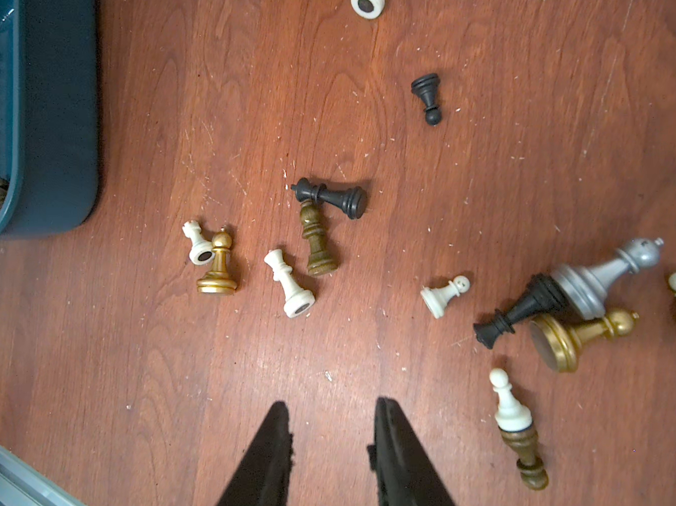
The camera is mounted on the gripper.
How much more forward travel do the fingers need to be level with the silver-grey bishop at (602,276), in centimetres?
6

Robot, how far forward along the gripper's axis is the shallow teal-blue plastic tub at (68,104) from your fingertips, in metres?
0.20

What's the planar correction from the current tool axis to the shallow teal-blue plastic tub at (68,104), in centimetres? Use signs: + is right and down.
(-21, -5)

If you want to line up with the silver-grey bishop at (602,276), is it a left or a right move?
right

